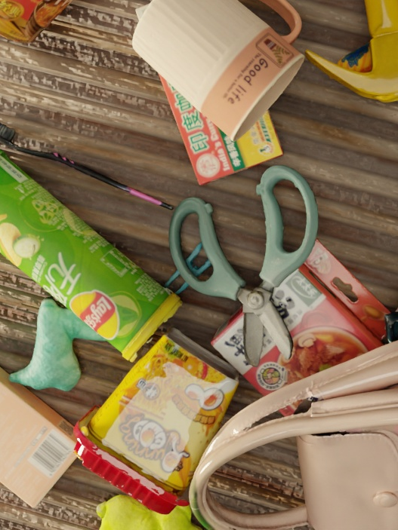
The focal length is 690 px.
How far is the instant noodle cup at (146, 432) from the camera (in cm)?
60.4
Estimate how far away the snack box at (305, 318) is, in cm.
60.6
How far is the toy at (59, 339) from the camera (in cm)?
64.3
